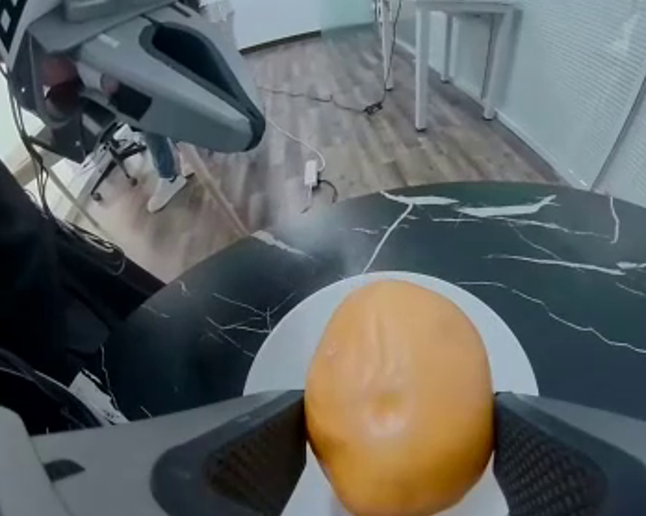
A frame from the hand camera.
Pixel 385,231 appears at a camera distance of 208 mm.
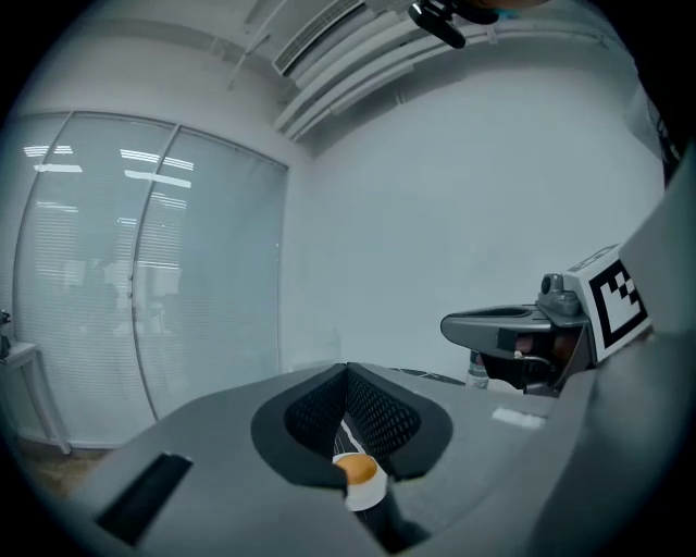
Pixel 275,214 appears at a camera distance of 1359 mm.
